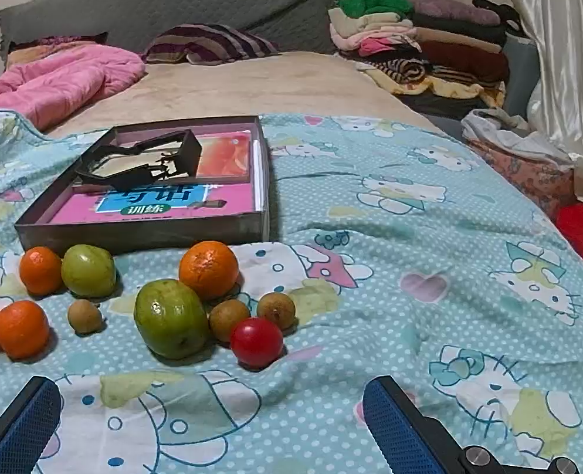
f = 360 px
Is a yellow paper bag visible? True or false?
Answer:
false
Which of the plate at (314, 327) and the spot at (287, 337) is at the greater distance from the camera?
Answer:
I don't see a plate.
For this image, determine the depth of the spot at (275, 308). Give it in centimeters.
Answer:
The spot at (275, 308) sits about 21 cm away.
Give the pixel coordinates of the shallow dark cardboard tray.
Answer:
(27, 230)
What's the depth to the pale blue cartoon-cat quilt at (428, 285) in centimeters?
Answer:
That's 26 cm.
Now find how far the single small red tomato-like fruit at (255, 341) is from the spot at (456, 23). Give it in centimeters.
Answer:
I get 190 cm.
